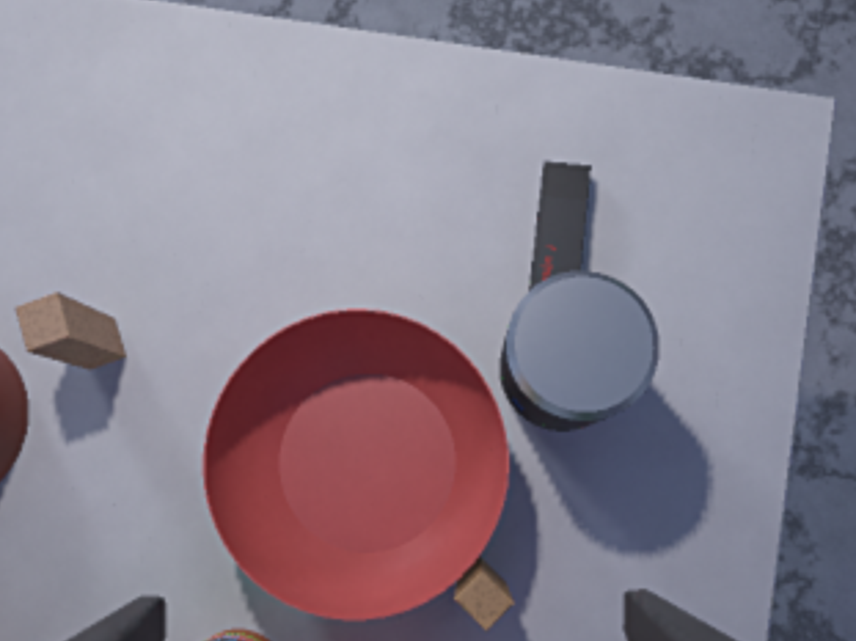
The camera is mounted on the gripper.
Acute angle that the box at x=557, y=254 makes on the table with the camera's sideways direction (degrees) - 83°
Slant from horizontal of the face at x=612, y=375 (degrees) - 0°
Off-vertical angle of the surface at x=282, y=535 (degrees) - 43°
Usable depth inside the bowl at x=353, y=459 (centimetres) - 6 centimeters
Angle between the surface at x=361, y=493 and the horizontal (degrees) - 0°
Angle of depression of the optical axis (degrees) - 80°
